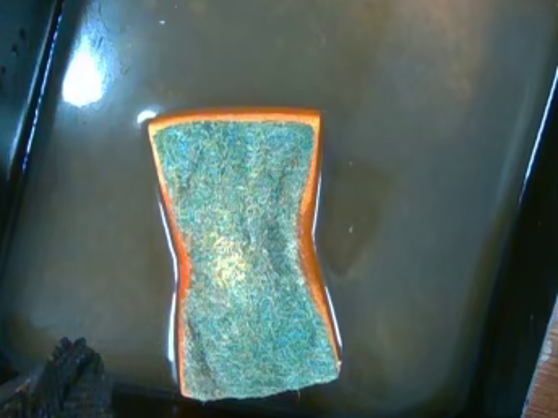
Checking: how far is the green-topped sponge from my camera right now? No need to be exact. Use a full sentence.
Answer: The camera is separated from the green-topped sponge by 17 cm.
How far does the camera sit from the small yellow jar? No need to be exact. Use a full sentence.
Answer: This photo doesn't show any small yellow jar.
